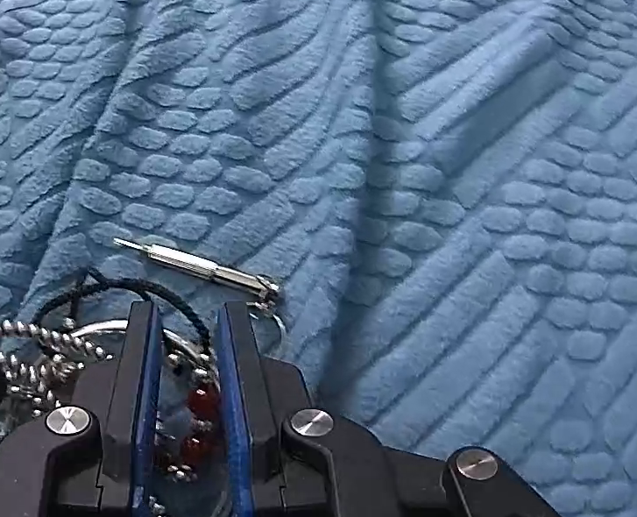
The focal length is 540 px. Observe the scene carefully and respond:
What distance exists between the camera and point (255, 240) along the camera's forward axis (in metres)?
0.148

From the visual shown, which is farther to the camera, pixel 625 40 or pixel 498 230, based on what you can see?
pixel 625 40

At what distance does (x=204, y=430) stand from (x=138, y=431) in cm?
4.7

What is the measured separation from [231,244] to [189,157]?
0.032 meters

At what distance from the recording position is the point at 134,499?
6.9 cm

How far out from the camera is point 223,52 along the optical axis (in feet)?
0.553

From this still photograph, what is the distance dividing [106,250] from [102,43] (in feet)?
0.261

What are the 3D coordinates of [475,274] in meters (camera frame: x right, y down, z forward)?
(0.044, 0.005, 0.145)

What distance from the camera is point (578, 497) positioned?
0.123 meters

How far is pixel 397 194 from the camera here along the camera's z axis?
152 millimetres

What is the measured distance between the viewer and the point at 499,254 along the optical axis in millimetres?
147

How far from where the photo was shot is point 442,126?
0.158 meters

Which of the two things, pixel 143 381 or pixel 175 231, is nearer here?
pixel 143 381

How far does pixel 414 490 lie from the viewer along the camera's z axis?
78 millimetres

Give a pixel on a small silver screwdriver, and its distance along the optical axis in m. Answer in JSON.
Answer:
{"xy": [195, 270], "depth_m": 0.142}

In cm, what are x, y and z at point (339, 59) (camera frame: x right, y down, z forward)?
(0.9, -6.4, 16.7)

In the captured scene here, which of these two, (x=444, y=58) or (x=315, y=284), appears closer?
(x=315, y=284)

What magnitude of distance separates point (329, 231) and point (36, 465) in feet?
0.326
